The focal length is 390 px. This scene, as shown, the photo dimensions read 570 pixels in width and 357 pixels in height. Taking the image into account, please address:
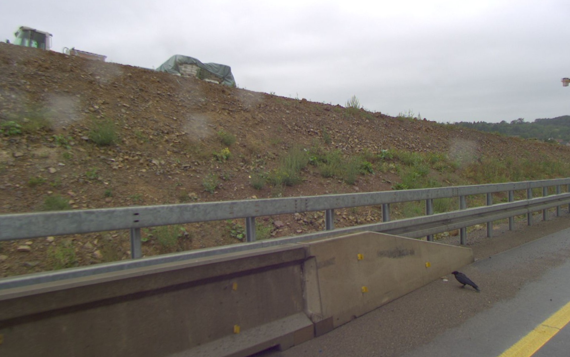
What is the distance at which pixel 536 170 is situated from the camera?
25711 mm

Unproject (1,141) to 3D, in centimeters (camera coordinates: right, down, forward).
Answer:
(-565, -72, 788)

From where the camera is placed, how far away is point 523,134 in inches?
1499

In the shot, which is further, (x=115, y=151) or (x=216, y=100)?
(x=216, y=100)

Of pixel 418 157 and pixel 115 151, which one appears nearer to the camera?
pixel 115 151

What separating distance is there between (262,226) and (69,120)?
5627 mm

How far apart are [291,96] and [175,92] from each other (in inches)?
286

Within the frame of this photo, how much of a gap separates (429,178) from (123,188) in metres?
9.89

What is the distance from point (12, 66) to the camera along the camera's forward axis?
10414 millimetres

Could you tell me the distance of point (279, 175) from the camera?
10.8 metres

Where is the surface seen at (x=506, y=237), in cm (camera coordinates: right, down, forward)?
(480, 122, 859)

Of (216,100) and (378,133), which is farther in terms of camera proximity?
(378,133)

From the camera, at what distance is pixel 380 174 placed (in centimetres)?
1449

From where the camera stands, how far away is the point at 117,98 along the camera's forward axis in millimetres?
11555

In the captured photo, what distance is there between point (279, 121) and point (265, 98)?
233cm

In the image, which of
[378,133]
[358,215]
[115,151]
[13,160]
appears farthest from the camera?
[378,133]

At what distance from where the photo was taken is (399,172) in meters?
15.4

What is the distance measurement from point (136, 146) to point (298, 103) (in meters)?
10.1

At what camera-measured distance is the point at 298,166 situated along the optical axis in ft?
40.7

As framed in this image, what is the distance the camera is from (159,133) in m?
10.7

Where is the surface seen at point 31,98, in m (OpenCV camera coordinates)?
(-6.29, -1.92, 9.76)

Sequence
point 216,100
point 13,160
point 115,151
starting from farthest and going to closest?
point 216,100
point 115,151
point 13,160

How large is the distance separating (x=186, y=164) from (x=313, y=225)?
3.52m
